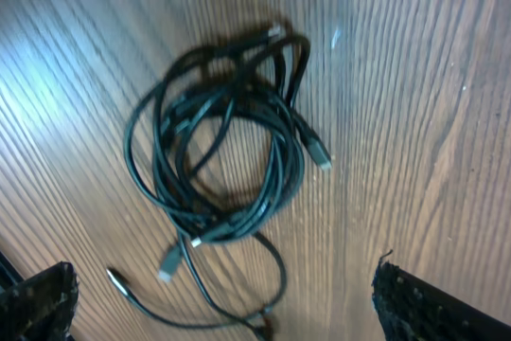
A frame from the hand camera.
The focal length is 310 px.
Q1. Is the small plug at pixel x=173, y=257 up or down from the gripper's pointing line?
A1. down

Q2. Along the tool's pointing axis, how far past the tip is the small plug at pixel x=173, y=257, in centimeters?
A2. 13.6 cm

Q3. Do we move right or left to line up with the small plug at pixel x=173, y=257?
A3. left

